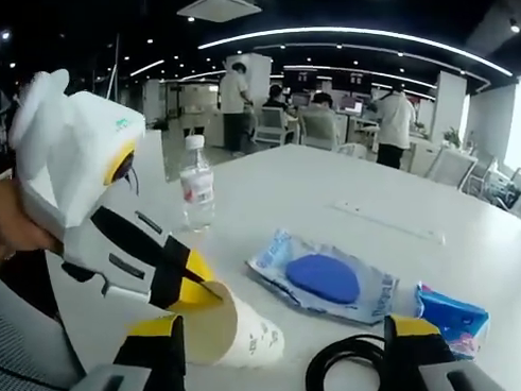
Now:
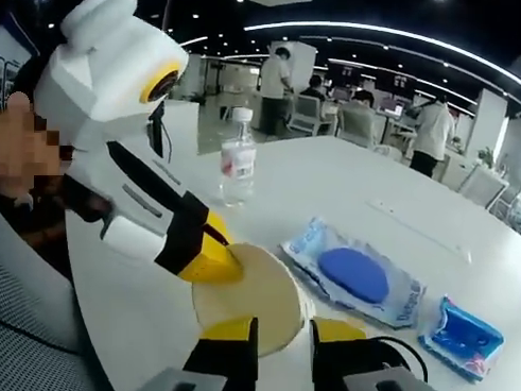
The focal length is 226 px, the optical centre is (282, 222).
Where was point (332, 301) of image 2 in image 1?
[304, 308]
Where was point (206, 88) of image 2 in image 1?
[168, 112]
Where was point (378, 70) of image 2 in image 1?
[333, 70]
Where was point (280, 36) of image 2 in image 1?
[234, 50]
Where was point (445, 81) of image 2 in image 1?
[401, 70]
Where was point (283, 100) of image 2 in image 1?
[244, 114]
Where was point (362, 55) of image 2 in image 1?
[316, 58]
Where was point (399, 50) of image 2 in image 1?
[352, 47]
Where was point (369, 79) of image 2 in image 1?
[326, 80]
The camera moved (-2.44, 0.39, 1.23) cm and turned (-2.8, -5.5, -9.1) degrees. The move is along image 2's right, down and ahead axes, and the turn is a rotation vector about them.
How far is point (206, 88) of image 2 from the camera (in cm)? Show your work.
In image 1: (168, 112)
Lens distortion: too large to triangulate
Depth by eye ≈ 488.3 cm
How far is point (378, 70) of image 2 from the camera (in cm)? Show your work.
In image 1: (333, 70)
Lens distortion: too large to triangulate
Depth by eye ≈ 247.5 cm
